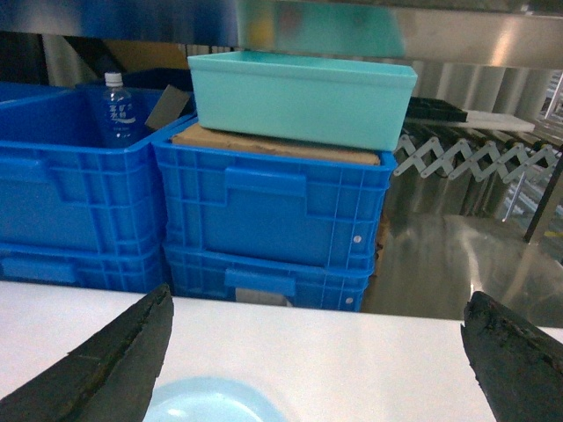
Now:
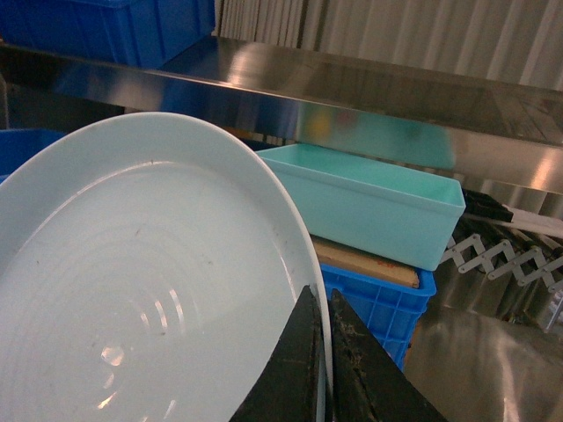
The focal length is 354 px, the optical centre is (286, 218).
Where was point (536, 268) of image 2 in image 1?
[491, 162]
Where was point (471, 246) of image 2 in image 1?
[431, 150]
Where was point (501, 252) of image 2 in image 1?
[459, 152]
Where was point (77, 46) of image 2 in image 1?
out of view
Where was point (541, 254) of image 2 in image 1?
[495, 148]
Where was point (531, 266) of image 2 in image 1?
[487, 162]
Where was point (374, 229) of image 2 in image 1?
[330, 117]
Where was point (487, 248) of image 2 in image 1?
[446, 149]
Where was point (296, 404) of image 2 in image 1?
on the gripper
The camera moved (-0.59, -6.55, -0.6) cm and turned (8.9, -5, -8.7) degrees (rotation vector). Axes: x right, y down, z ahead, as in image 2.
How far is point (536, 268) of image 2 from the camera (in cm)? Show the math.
Same point in image 1: (491, 162)
Lens distortion: small
With the camera's turn undone = (491, 162) rotated by (-8.9, 5, 8.7) degrees = (535, 251)
Disparity in y = 251 - 268 = -17 px
Pixels from centre = 251 - 218 = 33 px
Depth = (focal length * move down - pixels from centre * move ahead) / disparity = (354 * (-6.55) - 33 * (-0.6)) / (-17) = (-2318.7 - (-19.8)) / (-17) = -2298.9 / (-17) = 135.2 cm
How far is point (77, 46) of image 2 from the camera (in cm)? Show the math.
Same point in image 1: out of view, so can't triangulate
Estimated depth ~ 71.6 cm
